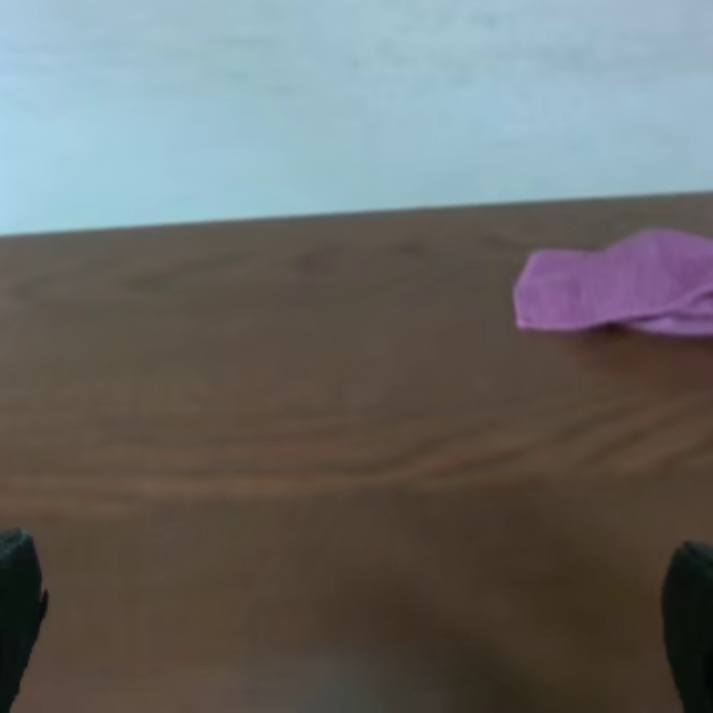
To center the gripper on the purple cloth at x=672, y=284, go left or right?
With respect to the fingers, the purple cloth at x=672, y=284 is located on the right.
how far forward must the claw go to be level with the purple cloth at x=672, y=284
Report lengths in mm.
The gripper's remaining advance to be level with the purple cloth at x=672, y=284 is 345 millimeters.
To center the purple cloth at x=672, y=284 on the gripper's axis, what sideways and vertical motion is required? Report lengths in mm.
The sideways and vertical offset from the gripper's axis to the purple cloth at x=672, y=284 is 219 millimeters right and 67 millimeters down.
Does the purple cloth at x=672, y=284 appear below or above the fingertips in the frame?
In the frame, the purple cloth at x=672, y=284 is above the fingertips.
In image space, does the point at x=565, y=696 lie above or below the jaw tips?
The point at x=565, y=696 appears below the jaw tips in the image.
